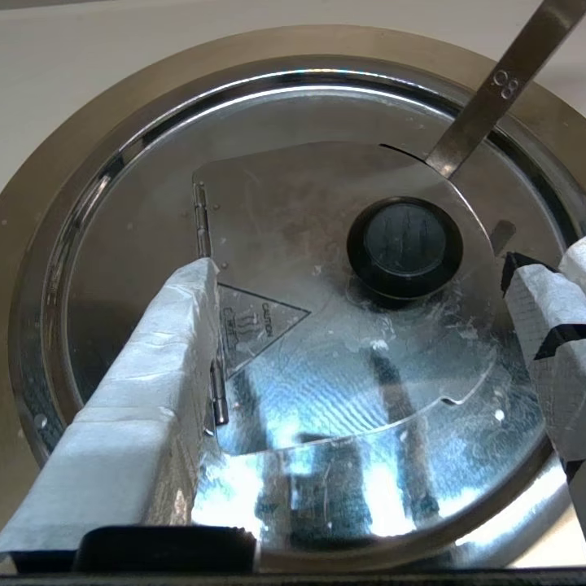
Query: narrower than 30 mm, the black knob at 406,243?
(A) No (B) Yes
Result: (A) No
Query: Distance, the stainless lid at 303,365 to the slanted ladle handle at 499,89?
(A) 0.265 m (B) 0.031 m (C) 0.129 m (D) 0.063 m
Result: (C) 0.129 m
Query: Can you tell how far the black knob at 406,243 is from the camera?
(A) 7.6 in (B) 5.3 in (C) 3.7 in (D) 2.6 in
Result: (A) 7.6 in
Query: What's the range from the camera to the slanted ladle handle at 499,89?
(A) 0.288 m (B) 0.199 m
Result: (B) 0.199 m
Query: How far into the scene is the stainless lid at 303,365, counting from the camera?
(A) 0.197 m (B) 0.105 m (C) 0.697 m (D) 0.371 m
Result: (A) 0.197 m
